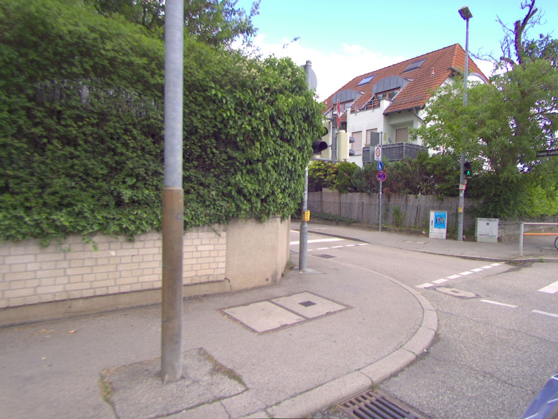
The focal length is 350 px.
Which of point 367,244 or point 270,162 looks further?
point 367,244

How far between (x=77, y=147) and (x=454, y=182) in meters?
13.2

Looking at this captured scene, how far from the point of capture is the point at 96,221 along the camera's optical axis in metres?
3.83

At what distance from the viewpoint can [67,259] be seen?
12.3 feet

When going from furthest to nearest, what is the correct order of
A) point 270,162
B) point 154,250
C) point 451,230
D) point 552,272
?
point 451,230, point 552,272, point 270,162, point 154,250

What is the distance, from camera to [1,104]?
3.25 meters

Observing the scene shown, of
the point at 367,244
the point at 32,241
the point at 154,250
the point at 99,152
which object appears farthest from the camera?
the point at 367,244

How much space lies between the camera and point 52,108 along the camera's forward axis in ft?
11.8

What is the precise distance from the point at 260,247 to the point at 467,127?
350 inches

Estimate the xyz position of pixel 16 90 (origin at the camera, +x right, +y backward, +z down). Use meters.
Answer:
(-2.49, -3.31, -1.08)

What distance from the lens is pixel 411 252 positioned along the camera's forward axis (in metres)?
10.1

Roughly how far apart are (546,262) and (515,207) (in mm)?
4574

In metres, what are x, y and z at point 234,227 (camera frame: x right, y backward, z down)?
(-0.64, -5.04, 0.25)

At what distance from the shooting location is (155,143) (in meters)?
4.09

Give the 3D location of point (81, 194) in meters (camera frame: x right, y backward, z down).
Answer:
(-2.08, -3.68, -0.15)

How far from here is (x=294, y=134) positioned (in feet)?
17.1

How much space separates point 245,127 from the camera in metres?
4.69

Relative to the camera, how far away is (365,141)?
67.6ft

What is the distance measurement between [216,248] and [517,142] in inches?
453

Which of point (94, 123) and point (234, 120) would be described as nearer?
point (94, 123)

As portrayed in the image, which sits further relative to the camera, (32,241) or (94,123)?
(94,123)

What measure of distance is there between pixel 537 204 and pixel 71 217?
57.8 feet

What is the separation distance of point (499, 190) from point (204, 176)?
1229 centimetres
